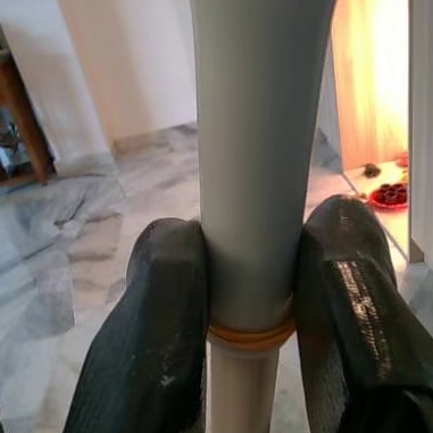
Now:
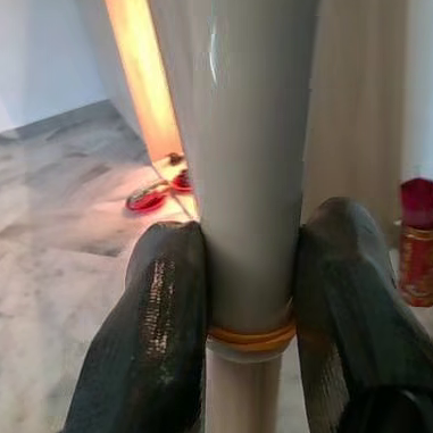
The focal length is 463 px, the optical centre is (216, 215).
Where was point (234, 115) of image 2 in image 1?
moved
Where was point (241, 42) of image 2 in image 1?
moved
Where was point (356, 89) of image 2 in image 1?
out of view
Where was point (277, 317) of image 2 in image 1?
on the gripper
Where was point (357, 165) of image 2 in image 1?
out of view
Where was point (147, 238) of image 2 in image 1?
on the gripper
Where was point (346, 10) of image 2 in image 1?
out of view
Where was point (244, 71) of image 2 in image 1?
moved
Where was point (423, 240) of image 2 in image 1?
out of view
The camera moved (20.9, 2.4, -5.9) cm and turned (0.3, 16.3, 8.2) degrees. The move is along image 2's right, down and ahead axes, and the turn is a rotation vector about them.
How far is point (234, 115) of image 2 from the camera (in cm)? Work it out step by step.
In image 1: it moved, so can't triangulate
Depth ≈ 7.3 cm
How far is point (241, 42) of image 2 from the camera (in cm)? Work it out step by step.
In image 1: it moved, so can't triangulate
Depth ≈ 6.7 cm
